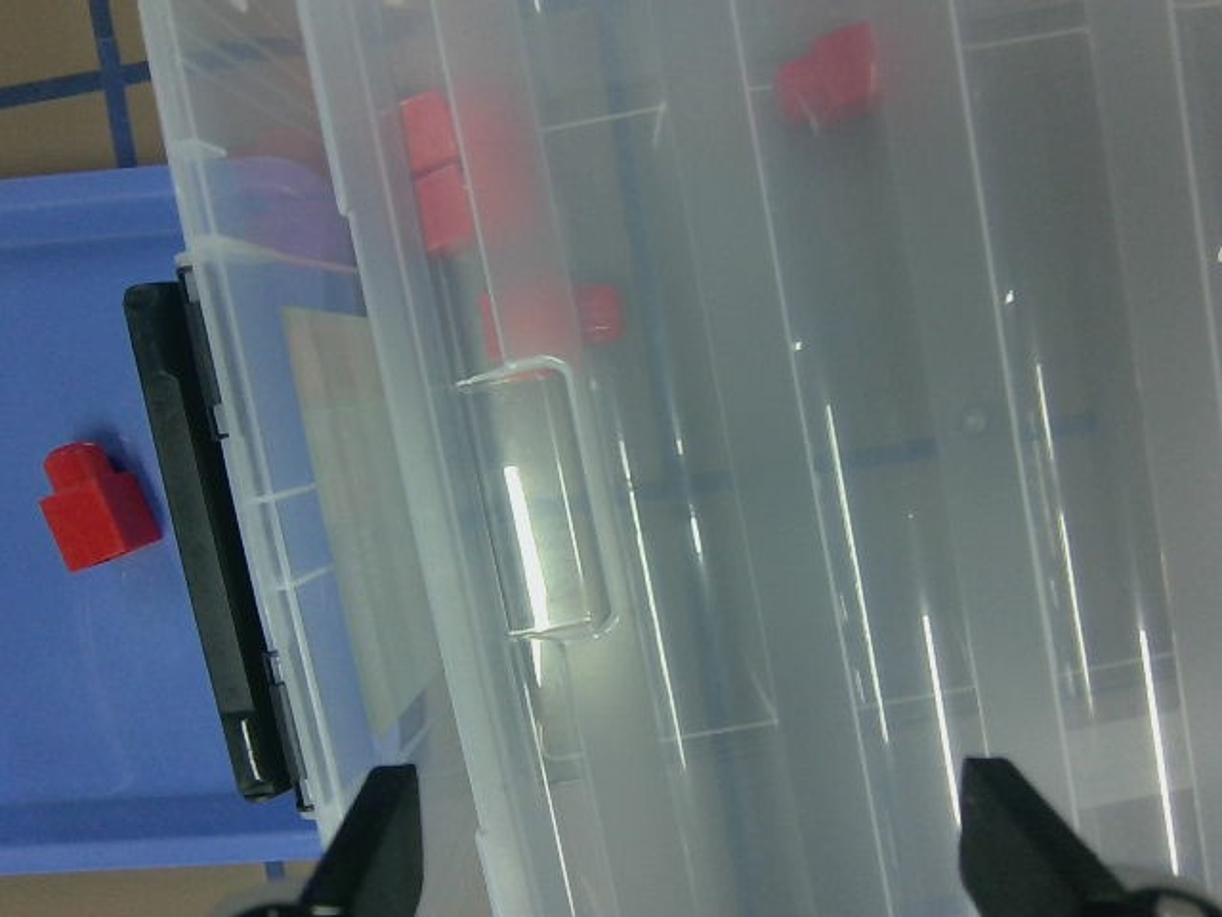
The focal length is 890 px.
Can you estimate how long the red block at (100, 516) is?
close to 5.8 cm

